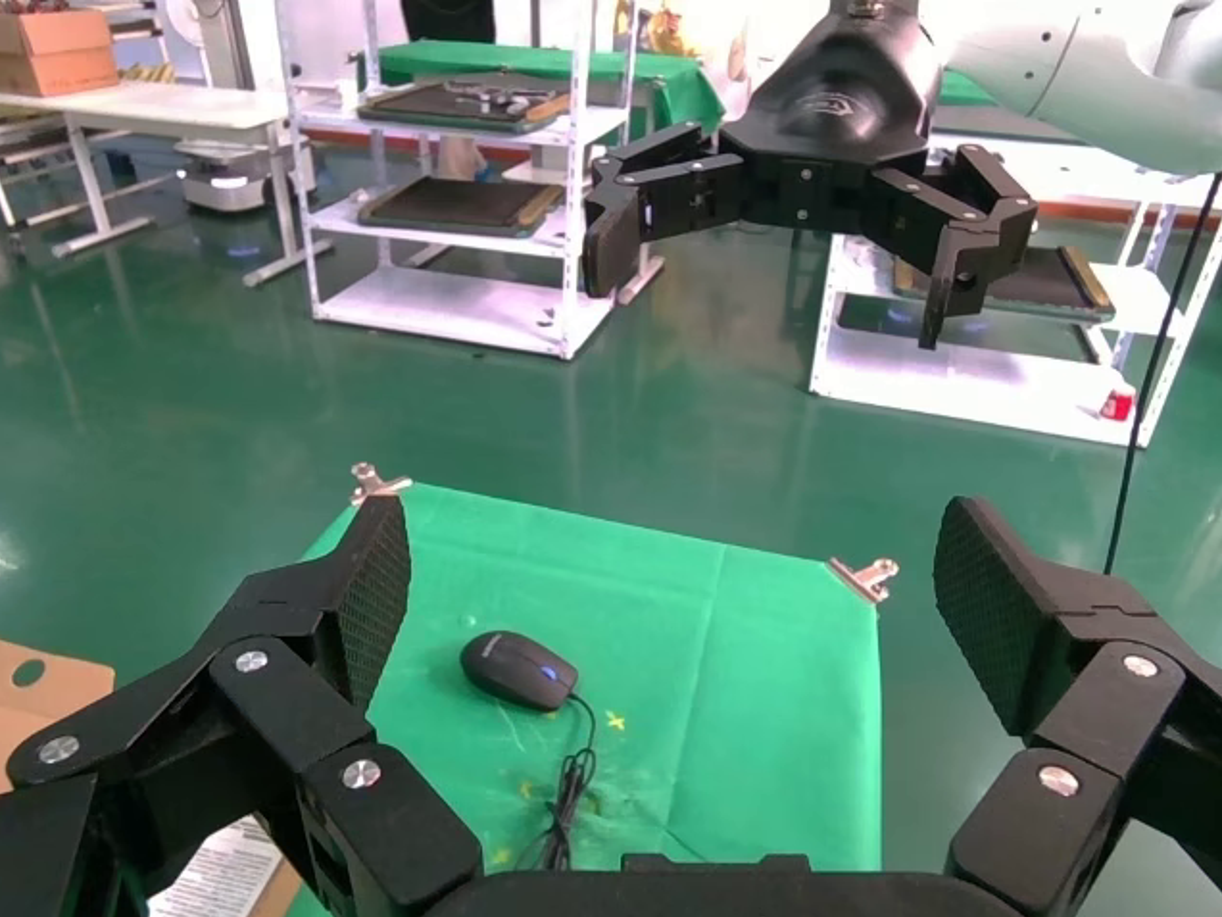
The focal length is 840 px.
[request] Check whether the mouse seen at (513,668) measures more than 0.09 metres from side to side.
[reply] Nope
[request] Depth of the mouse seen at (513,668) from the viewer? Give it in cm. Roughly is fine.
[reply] Roughly 71 centimetres
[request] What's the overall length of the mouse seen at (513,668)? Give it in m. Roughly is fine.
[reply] Roughly 0.10 metres
